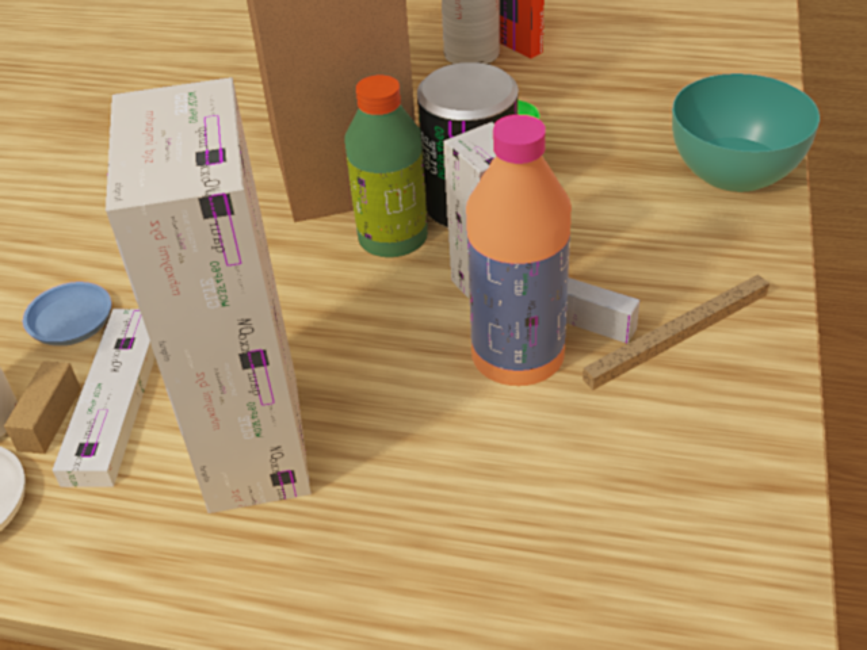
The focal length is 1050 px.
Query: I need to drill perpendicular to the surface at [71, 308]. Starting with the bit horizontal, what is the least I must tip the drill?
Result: 90 degrees
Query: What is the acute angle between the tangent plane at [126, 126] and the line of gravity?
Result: 90 degrees
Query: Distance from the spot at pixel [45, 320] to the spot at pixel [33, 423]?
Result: 0.13 metres
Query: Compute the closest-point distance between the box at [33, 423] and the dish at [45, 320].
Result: 0.03 metres
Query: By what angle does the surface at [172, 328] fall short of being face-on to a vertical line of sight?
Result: 90 degrees
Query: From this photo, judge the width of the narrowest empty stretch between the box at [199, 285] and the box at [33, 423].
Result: 0.09 metres
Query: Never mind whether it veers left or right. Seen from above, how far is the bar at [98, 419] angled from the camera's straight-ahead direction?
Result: 5 degrees
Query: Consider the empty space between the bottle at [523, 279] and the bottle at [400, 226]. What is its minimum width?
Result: 0.10 metres
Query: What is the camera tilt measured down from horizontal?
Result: 44 degrees
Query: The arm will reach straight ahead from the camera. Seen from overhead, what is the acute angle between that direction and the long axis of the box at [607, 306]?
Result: 58 degrees
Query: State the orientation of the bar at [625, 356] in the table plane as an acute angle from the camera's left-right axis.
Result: 33 degrees
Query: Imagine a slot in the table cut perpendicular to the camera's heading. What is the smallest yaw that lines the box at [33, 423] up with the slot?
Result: 80 degrees
